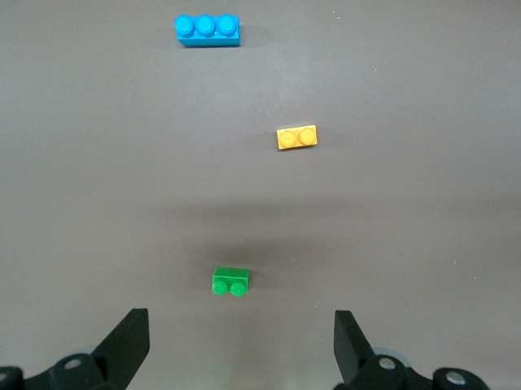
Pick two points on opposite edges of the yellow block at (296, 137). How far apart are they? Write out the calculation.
Real span ≈ 6.2 cm
Edge pixels: (277, 140), (316, 134)
Span in pixels = √((316 - 277)² + (140 - 134)²) = 39 px
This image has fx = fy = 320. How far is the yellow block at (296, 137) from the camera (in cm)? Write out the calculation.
Distance from the camera = focal length · real span / span in pixels = 320 · 6.2 / 39 = 50.9 cm
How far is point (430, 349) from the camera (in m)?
0.631
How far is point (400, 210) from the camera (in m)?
0.570
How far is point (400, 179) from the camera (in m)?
0.558
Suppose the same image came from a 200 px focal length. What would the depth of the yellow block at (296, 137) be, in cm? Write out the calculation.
Distance from the camera = focal length · real span / span in pixels = 200 · 6.2 / 39 = 31.8 cm
